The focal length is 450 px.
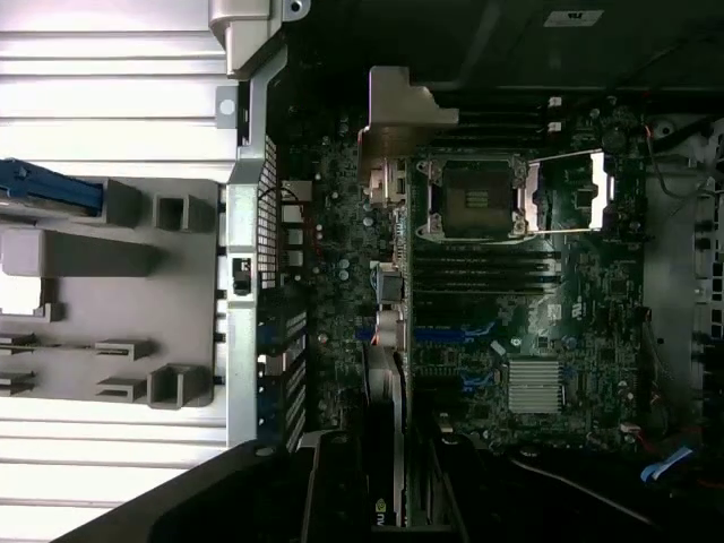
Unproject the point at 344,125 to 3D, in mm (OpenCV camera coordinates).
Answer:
(-14, -128, 376)

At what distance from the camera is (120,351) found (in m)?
0.38

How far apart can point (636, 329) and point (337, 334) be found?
0.832ft

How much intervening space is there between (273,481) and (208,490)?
0.054ft

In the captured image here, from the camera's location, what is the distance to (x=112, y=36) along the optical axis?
41.0cm

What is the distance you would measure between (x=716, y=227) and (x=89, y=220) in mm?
529

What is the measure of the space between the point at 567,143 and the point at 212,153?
0.31m

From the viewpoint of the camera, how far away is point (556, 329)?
37.7 cm

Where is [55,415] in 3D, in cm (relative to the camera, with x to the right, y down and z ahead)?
(-28.8, 13.1, 41.6)

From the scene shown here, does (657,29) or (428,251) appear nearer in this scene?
(657,29)

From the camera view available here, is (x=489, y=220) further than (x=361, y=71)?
Yes

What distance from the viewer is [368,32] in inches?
11.32

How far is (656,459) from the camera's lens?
1.210ft

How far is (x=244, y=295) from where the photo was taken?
0.24 metres

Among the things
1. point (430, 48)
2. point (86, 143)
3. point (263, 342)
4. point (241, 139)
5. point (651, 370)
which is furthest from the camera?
point (86, 143)

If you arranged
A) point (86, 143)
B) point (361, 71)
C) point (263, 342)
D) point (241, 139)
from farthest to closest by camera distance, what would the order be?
point (86, 143) > point (361, 71) > point (263, 342) > point (241, 139)

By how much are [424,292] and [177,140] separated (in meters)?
0.27

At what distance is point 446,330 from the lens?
38.0 centimetres

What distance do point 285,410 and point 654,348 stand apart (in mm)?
313

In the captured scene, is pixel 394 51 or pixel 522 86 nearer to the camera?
pixel 394 51

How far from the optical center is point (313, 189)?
38.4 cm

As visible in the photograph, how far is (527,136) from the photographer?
1.224ft

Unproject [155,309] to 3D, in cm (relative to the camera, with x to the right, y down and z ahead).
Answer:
(-18.8, 3.0, 40.5)
